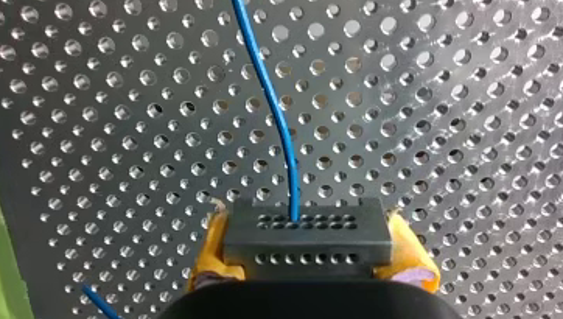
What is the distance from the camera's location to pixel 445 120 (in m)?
0.275

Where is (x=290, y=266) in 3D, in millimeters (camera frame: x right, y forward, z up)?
(2, 116, -27)

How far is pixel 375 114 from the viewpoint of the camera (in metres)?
0.280

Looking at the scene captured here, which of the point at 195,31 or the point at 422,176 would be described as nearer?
the point at 195,31

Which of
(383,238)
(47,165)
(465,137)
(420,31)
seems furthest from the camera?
(47,165)

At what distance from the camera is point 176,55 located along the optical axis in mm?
274

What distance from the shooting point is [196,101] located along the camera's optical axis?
0.283 metres

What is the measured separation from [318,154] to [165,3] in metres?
0.123

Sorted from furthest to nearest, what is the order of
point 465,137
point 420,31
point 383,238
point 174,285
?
1. point 174,285
2. point 465,137
3. point 420,31
4. point 383,238

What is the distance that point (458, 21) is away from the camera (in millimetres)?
255

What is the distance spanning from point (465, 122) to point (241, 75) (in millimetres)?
135

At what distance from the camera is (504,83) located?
0.264 metres

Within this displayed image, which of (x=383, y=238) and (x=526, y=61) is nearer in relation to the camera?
(x=383, y=238)

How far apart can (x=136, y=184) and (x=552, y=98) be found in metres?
0.260

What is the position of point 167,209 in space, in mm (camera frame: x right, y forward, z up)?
(-76, 315, -33)

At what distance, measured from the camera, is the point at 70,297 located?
352mm

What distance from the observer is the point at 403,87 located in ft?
0.885

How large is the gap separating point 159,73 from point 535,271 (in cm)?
27.7

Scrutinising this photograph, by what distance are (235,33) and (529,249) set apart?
236 millimetres

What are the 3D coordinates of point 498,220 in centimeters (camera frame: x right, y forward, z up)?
(14.1, 29.9, -3.9)

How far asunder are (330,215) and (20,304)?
328 mm

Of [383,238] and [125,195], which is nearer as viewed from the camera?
[383,238]

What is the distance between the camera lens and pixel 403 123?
0.914 feet
